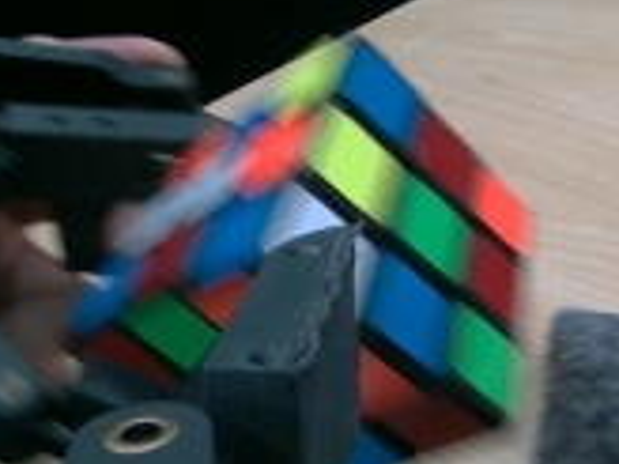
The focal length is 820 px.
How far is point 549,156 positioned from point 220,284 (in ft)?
0.938

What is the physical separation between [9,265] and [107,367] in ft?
0.295

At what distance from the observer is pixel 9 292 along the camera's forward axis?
8.77 inches

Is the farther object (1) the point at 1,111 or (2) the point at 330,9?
(2) the point at 330,9

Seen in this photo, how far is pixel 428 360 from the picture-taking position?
0.417 ft

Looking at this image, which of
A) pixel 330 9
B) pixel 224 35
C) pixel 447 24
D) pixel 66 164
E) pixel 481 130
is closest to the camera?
pixel 66 164

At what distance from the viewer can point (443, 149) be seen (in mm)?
151

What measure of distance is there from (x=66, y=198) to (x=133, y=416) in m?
0.140

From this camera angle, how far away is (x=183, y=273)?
130 mm

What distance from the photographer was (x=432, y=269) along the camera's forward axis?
0.446 ft

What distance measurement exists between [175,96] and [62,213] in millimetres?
39

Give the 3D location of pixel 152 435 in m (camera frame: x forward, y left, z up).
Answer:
(0.070, 0.012, -0.017)

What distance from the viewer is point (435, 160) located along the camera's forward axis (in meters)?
0.148

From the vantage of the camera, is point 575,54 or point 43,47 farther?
point 575,54

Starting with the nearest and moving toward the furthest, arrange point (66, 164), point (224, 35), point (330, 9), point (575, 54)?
point (66, 164)
point (575, 54)
point (224, 35)
point (330, 9)

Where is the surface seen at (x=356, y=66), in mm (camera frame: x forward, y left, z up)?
(144, -9, 29)

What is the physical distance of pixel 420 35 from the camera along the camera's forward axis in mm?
569

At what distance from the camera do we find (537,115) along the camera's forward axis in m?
0.417

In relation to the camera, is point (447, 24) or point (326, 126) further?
point (447, 24)

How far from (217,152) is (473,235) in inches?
1.98

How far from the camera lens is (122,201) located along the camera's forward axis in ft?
0.672

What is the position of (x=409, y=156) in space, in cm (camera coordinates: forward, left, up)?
(14.3, -1.8, 1.3)

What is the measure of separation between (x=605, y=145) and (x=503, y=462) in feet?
0.628
